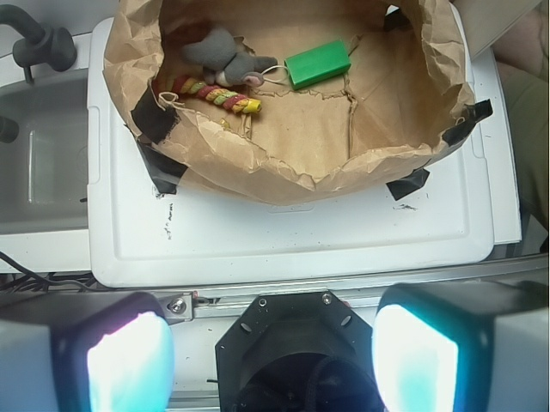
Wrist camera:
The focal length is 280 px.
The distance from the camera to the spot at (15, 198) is 28.6 centimetres.
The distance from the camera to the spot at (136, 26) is 18.5 centimetres.
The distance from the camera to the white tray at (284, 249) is 27.5 centimetres.
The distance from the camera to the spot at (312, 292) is 25.3 centimetres.
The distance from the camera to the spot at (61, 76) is 29.1 centimetres.
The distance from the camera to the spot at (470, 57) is 28.3 centimetres.
